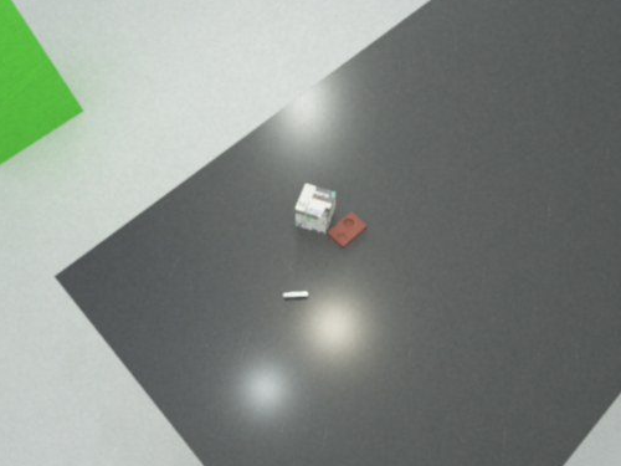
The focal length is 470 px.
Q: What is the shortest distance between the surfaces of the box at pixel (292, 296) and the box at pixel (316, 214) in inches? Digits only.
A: 7
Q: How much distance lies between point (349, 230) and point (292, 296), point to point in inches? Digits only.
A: 9
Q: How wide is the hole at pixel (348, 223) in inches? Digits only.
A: 1
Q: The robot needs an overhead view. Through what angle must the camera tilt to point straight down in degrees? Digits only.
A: 27
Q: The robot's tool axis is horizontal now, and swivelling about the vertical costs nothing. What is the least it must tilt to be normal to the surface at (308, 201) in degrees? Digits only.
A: 90
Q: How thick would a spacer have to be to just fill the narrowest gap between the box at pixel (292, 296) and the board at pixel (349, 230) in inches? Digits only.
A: 6
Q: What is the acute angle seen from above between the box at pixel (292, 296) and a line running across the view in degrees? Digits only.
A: 3
